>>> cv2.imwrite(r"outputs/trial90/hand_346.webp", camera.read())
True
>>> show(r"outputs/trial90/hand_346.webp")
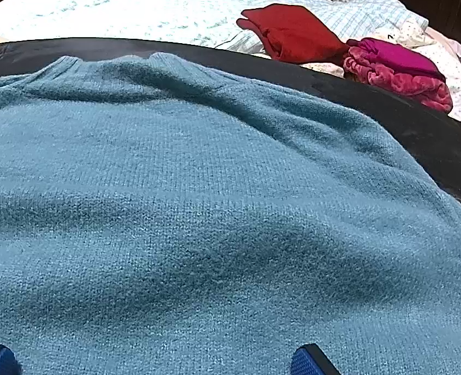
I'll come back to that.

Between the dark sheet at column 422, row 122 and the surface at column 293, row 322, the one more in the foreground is the surface at column 293, row 322.
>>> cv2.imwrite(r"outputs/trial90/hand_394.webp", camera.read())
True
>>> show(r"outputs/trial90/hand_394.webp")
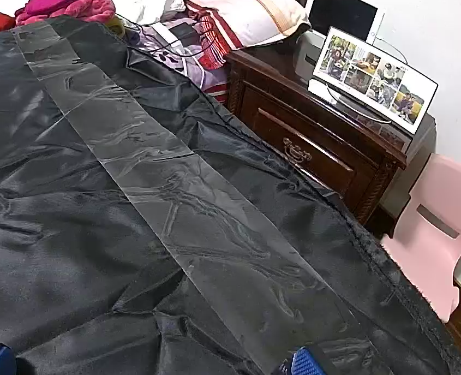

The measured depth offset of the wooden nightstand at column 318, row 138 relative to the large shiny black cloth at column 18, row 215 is 67.4 centimetres.
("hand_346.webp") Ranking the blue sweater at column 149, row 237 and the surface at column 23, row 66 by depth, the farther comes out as the surface at column 23, row 66.
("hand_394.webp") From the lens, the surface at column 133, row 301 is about 11.7 centimetres away.
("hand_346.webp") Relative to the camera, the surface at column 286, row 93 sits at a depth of 22.2 centimetres.
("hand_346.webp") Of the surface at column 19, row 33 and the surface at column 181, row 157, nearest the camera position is the surface at column 181, row 157.
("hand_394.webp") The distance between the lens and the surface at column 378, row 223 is 99.6 centimetres.
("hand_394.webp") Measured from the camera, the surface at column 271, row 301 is 12.8 centimetres away.
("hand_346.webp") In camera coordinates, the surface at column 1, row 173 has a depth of 13.8 centimetres.
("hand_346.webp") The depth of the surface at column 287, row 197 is 15.5 centimetres.
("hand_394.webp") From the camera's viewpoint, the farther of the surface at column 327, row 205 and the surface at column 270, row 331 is the surface at column 327, row 205.
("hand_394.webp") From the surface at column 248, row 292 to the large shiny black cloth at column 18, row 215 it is 11.1 centimetres.
